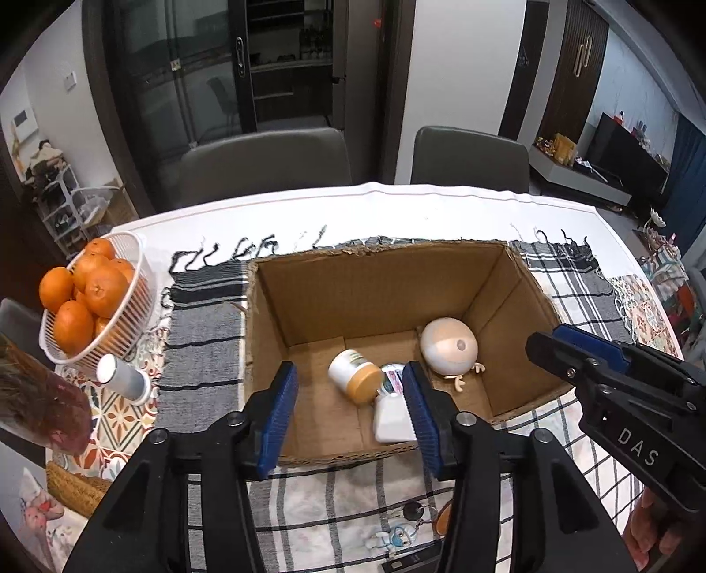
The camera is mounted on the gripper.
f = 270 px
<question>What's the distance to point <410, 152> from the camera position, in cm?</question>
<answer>about 126.5 cm</answer>
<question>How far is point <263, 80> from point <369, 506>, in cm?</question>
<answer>about 333.3 cm</answer>
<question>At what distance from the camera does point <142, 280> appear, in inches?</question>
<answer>about 12.1 in</answer>
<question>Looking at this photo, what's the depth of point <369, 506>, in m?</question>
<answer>about 0.216 m</answer>
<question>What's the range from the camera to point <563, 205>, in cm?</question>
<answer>about 56.8 cm</answer>
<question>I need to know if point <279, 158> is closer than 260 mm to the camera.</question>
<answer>no</answer>
